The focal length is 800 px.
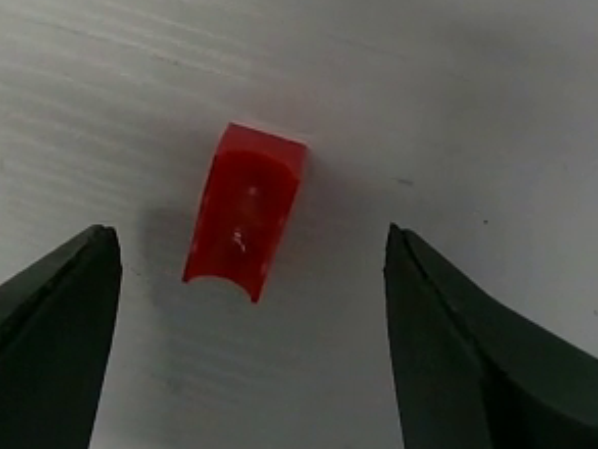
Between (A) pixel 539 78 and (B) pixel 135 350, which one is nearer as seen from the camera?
(A) pixel 539 78

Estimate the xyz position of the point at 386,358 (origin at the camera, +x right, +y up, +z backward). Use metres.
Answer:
(0.019, -0.028, -0.175)

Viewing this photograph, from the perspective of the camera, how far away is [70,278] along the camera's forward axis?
0.391ft

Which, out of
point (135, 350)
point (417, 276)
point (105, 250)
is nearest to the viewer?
point (417, 276)

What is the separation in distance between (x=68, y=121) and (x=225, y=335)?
2.22 inches

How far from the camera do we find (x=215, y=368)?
0.587 feet

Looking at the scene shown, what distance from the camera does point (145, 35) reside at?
0.15 metres

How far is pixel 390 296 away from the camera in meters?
0.15

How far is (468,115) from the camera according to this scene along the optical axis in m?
0.15

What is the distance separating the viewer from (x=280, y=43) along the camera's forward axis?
149 millimetres

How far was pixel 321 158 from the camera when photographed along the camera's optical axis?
15.8 centimetres

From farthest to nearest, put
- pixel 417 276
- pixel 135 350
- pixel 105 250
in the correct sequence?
pixel 135 350
pixel 105 250
pixel 417 276

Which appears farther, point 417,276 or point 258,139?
point 258,139

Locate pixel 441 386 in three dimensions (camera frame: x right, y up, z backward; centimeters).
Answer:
(1.8, -2.0, -10.3)

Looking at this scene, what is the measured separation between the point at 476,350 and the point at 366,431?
0.316 ft

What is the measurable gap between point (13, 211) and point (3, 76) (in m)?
0.03

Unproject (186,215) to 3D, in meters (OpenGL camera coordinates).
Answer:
(-0.023, 0.002, -0.164)

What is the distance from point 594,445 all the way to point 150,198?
4.78 inches

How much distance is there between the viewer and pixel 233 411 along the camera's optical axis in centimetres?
18.3

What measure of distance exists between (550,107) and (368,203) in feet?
0.13

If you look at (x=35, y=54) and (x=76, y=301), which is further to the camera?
(x=35, y=54)

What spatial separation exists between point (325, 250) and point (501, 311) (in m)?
0.06

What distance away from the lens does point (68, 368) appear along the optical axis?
0.12m
